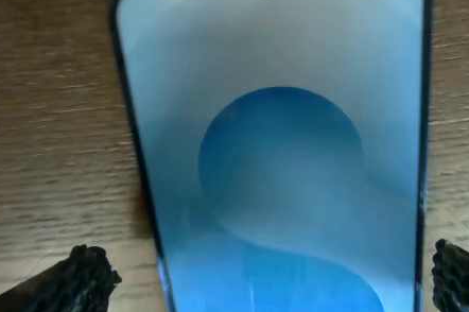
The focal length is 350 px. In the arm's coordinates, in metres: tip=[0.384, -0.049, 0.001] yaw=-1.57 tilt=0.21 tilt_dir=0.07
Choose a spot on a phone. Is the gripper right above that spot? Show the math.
Phone: pixel (273, 53)
Spot straight below the gripper: (272, 255)
Error right in the image ≈ 0.000 m
Error up in the image ≈ 0.057 m
Image right, in the arm's axes = (cos(yaw), sin(yaw)) = (cos(-1.57), sin(-1.57)) = (0.001, -1.000)
Image up, in the arm's axes = (-sin(yaw), cos(yaw)) = (1.000, 0.001)
Move = error right · image right + error up · image up = 0.000 · (0.001, -1.000) + 0.057 · (1.000, 0.001) = (0.057, 0.000) m
New position = tip + move = (0.384, -0.049) + (0.057, 0.000) = (0.441, -0.049) m
Distance to move = √(0.057² + 0.000²) = 0.057 m
Lined up (within 0.02 m)? 0.057 ≥ 0.02, so no
